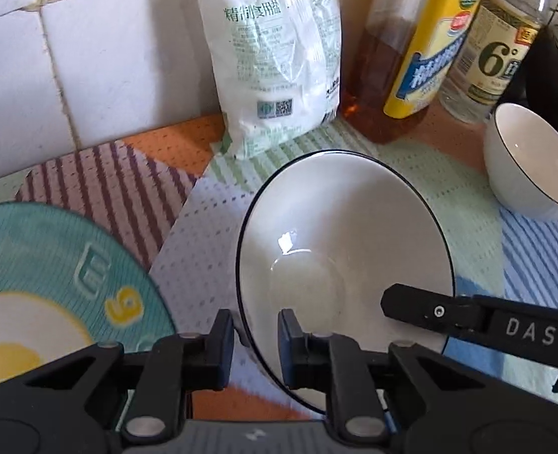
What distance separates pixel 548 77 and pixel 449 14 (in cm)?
26.5

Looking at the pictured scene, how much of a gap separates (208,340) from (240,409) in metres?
0.103

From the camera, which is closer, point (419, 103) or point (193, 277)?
point (193, 277)

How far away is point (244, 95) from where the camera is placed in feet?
0.752

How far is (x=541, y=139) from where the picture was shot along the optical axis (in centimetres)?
29.8

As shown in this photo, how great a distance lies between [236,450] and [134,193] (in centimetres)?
21.9

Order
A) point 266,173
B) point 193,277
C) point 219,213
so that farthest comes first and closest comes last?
point 266,173, point 219,213, point 193,277

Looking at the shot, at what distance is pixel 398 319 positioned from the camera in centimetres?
15.9

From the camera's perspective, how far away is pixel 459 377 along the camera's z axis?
0.077 metres

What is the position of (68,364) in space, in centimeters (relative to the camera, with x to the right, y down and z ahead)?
(-5.0, 3.3, 7.5)

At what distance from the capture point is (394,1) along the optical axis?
0.726 ft

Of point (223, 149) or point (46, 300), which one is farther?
point (223, 149)

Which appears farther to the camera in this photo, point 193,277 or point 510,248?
point 510,248

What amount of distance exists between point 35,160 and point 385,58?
27.5cm

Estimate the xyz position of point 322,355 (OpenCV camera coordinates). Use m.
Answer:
(0.012, 0.034, 0.096)

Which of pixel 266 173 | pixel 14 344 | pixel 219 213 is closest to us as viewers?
pixel 14 344

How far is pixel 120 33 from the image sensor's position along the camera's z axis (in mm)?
200

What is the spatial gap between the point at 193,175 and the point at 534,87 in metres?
0.437

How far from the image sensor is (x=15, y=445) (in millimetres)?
45

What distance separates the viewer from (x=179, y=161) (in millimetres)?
265

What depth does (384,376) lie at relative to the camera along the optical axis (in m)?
0.089

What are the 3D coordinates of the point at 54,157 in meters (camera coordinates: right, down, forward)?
(-0.171, -0.055, 0.250)
